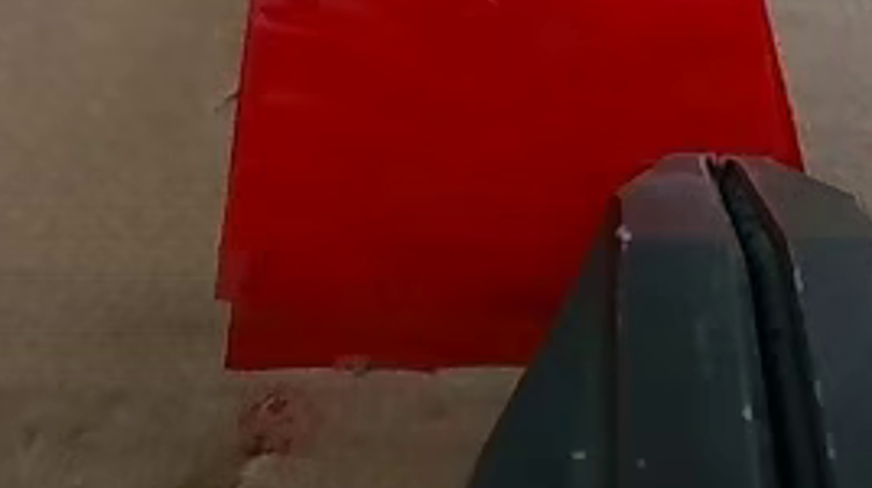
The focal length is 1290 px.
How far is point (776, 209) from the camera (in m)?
0.09
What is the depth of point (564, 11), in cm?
11.3
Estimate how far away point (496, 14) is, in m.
0.11
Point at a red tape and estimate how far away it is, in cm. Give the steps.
Position in the image: (476, 53)
Edges: (239, 122), (792, 122)
Apparent size = 792 - 239 = 553 px
Actual size ≈ 4.5 cm
Depth = focal length · actual size / apparent size = 1290 · 4.5 / 553 = 10.5 cm
